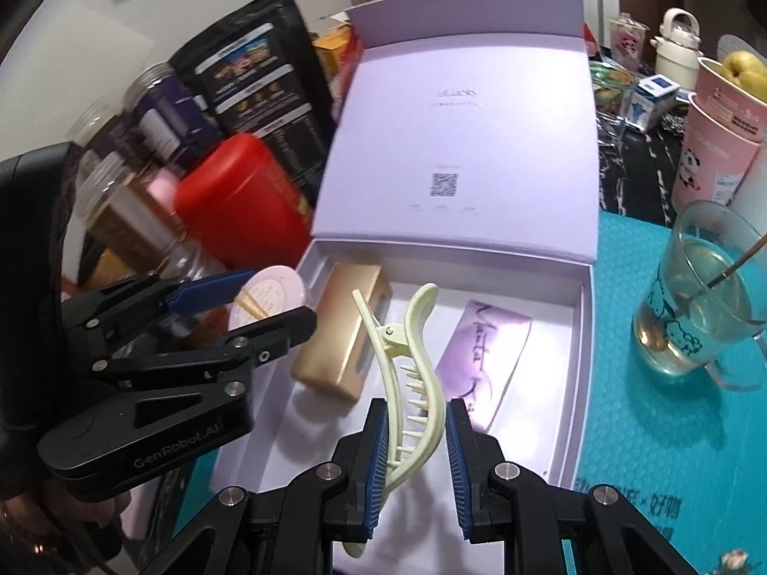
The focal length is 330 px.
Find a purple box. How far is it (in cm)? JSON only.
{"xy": [486, 351], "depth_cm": 22.0}
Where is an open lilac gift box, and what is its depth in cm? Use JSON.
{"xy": [581, 341], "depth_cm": 19.3}
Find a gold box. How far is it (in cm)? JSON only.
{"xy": [339, 341], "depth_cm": 22.6}
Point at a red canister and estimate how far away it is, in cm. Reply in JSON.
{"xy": [238, 198], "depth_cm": 21.5}
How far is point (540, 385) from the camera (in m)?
0.21
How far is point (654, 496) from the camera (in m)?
0.16
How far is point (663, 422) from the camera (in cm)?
18.0
